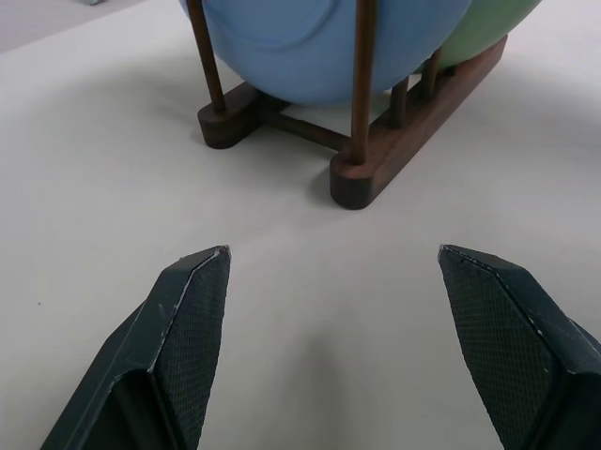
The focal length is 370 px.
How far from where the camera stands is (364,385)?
4.75 inches

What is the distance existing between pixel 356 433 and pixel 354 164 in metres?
0.11

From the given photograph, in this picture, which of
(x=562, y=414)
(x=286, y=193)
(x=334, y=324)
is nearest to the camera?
(x=562, y=414)

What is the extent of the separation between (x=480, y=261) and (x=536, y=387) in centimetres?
2.9

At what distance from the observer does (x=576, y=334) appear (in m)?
0.06

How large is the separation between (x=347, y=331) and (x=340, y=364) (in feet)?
0.04

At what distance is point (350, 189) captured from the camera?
0.579ft

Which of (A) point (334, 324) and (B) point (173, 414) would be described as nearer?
(B) point (173, 414)

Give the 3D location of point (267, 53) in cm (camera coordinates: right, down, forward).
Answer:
(-1.6, -8.2, 17.3)

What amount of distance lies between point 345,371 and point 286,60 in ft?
0.45

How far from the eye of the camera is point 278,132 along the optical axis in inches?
9.56

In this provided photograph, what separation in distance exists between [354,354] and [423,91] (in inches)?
6.22

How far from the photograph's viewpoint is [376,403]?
115 mm

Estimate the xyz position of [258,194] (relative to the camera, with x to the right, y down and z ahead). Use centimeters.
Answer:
(-2.3, -1.8, 20.2)

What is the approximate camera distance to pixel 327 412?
116mm

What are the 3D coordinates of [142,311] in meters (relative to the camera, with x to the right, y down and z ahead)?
(-0.029, 0.016, 0.067)

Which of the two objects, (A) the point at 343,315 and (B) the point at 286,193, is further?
(B) the point at 286,193

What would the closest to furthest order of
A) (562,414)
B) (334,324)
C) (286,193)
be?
(562,414) → (334,324) → (286,193)

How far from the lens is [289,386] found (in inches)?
4.82

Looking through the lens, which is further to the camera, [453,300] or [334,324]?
[334,324]

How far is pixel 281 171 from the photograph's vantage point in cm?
21.5

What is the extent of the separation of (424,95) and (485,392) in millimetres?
177

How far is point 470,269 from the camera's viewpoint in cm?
8.7
